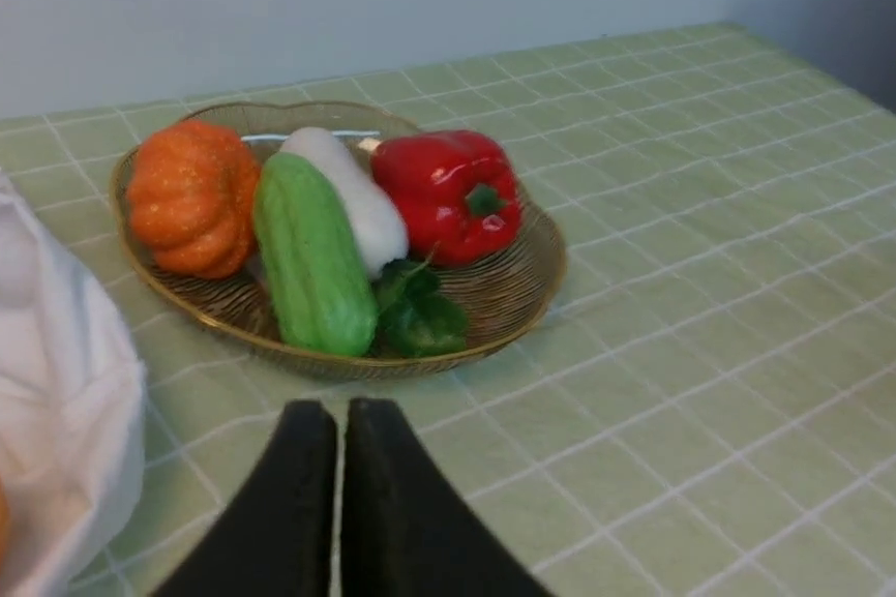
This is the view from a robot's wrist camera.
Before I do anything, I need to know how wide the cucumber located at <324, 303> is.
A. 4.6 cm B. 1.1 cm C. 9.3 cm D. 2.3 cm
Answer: A
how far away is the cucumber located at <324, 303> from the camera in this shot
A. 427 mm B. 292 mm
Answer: A
